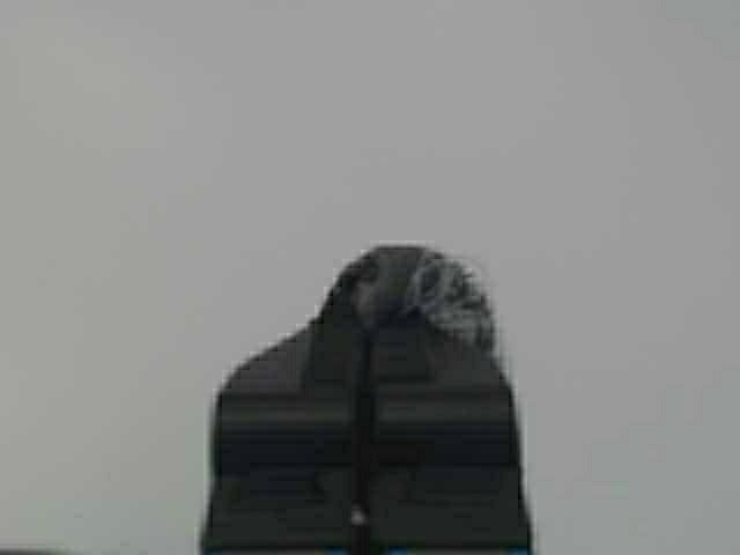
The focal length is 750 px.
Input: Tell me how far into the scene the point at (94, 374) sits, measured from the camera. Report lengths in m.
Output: ~0.728 metres
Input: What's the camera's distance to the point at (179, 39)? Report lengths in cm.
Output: ~73.4 centimetres
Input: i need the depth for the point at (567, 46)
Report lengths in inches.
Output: ~24.8 inches
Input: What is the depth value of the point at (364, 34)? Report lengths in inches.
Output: ~26.4 inches
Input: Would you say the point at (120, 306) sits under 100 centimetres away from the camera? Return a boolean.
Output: true
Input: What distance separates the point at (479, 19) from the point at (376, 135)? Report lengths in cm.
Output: ~13.6 centimetres
